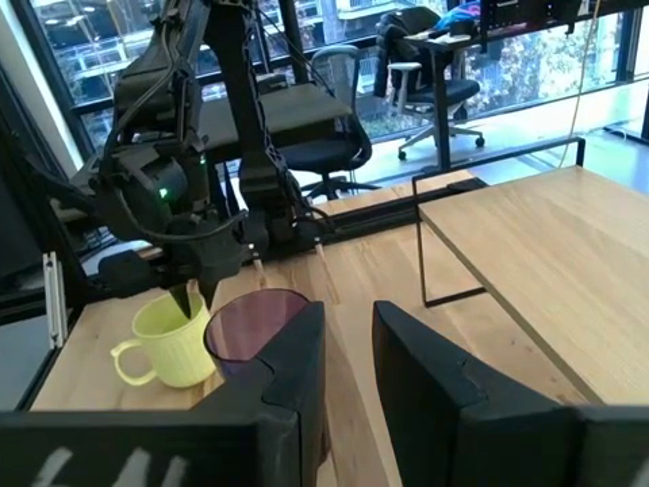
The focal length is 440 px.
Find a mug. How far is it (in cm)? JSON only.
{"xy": [171, 344], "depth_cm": 47.7}
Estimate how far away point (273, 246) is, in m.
0.759
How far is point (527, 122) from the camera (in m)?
3.562
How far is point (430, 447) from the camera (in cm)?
6.9
